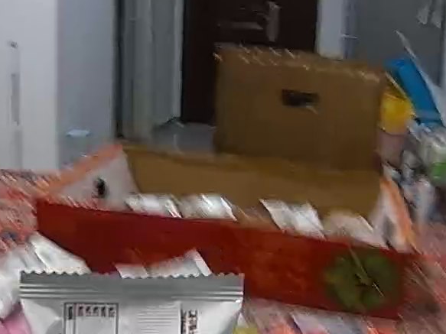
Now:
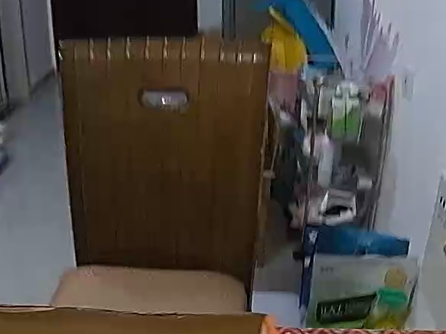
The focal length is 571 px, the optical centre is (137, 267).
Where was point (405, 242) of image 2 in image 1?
out of view
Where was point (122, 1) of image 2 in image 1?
hidden
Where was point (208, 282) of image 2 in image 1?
hidden
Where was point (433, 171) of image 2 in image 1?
out of view
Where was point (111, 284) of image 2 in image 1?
hidden
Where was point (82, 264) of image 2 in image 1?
hidden
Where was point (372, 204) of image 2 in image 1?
out of view
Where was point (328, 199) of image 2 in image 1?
hidden
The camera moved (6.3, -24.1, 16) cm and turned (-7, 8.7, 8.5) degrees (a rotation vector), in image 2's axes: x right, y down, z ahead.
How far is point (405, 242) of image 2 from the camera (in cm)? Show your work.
In image 1: out of view, so can't triangulate
Estimated depth ≈ 150.7 cm
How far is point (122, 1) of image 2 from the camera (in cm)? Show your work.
In image 1: hidden, so can't triangulate
Estimated depth ≈ 410.6 cm
